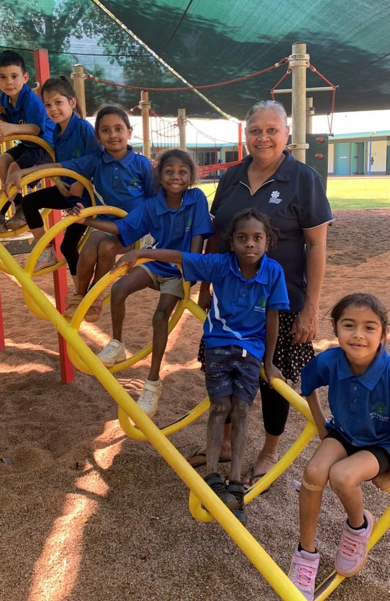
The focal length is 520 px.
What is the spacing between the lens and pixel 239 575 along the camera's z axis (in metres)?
1.80

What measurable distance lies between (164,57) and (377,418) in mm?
8136

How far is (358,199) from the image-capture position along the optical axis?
1662 centimetres

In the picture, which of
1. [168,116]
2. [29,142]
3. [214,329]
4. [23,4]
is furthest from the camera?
[168,116]

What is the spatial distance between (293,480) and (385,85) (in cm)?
891

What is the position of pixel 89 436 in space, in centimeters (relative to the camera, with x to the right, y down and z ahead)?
(-57, 74, 281)

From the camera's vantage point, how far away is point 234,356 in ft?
5.83

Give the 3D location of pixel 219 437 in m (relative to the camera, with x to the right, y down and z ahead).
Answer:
(0.08, 0.45, 1.70)

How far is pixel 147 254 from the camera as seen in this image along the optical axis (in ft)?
6.11

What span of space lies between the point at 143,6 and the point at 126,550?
22.9 ft

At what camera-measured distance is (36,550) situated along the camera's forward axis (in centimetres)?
190

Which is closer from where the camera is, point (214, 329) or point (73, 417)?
point (214, 329)

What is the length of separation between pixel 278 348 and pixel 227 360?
332mm

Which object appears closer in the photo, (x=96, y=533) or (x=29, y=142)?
(x=96, y=533)

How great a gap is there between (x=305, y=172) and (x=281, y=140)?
0.14 meters

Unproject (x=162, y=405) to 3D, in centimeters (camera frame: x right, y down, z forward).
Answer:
(-20, 65, 316)

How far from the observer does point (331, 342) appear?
4.18 metres

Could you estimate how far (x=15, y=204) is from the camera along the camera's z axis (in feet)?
11.1

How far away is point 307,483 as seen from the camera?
1552 millimetres

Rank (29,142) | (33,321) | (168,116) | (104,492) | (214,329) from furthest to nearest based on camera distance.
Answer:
(168,116)
(33,321)
(29,142)
(104,492)
(214,329)

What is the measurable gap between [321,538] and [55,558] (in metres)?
1.01

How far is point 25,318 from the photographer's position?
5121 millimetres

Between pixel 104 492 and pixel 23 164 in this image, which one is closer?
pixel 104 492
